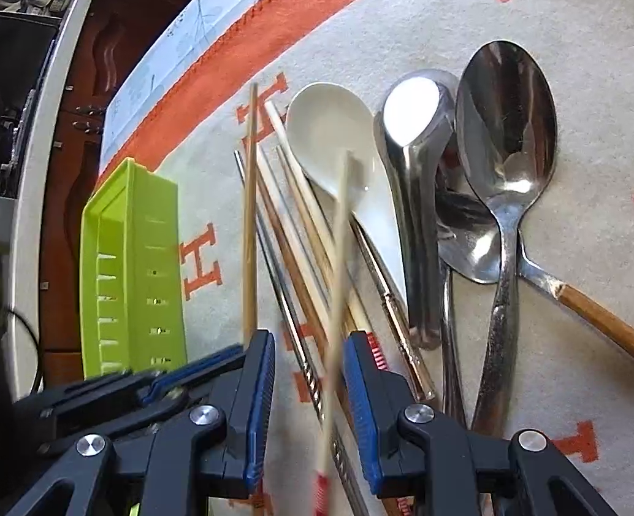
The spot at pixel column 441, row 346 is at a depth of 5.6 in.
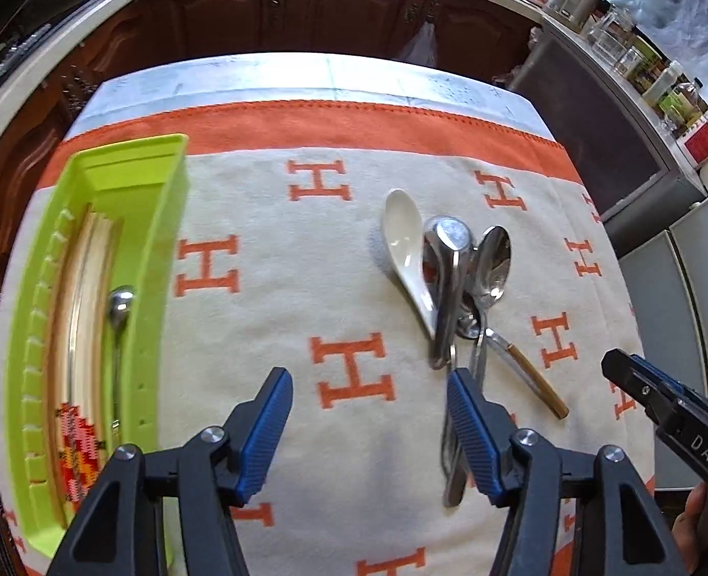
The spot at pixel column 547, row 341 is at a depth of 8.8 in.
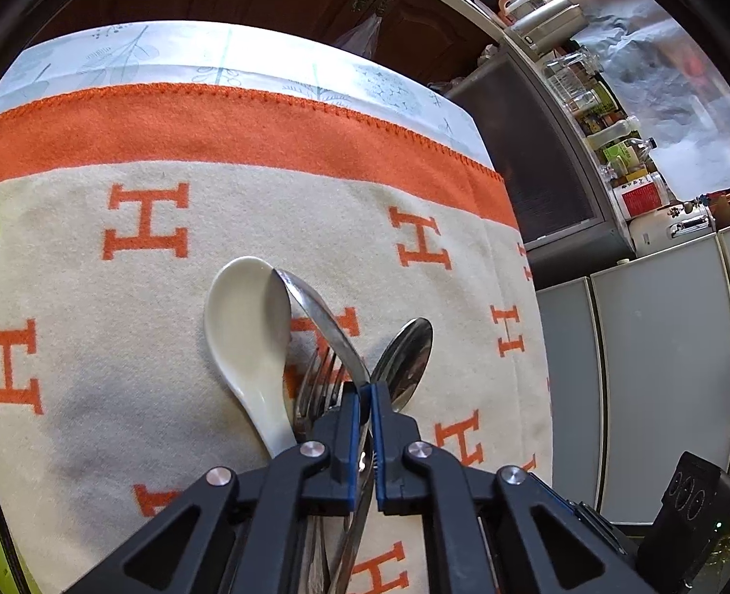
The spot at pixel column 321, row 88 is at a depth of 8.4 in.
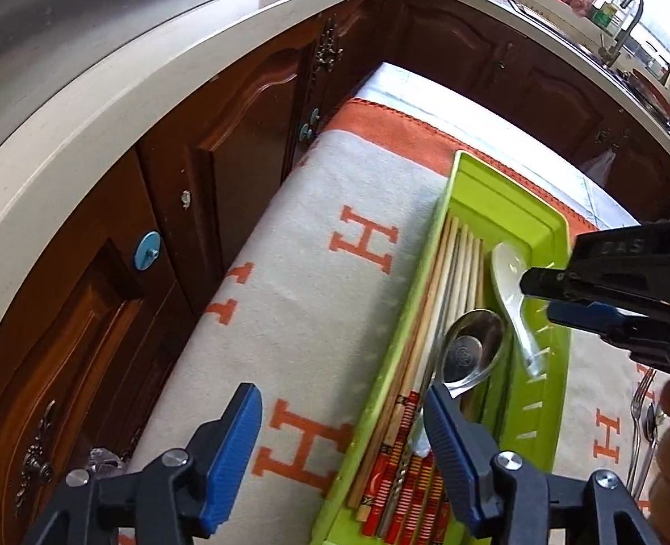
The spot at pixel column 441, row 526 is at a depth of 6.2 in.
